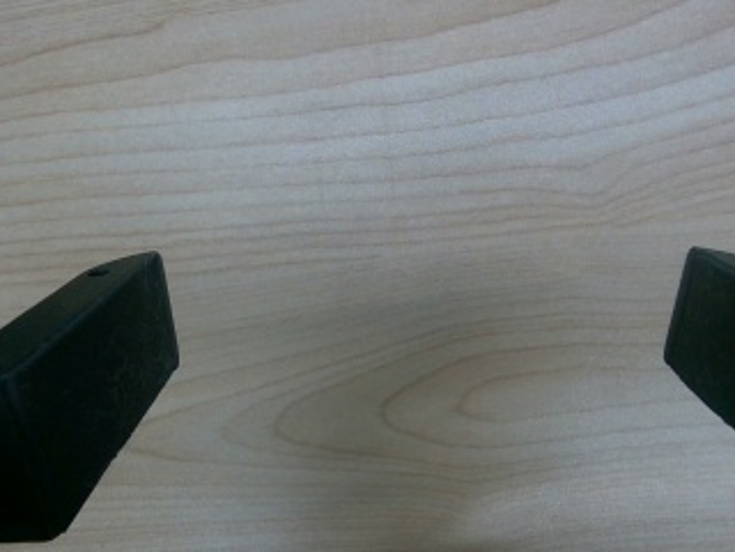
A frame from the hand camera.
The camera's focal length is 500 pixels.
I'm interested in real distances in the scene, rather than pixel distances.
- What is the distance between point (x=260, y=118) and point (x=90, y=520), measured point to point?
- 125 millimetres.
- Roughly how far is point (x=246, y=125) from point (x=81, y=90) in the actual scene?
- 56 millimetres.
- please estimate depth for point (x=703, y=192)
- 138 millimetres.
- From where this photo was taken, how far away is point (x=81, y=90)?
- 161 millimetres.
- the depth at point (x=260, y=118)?
- 154 millimetres.
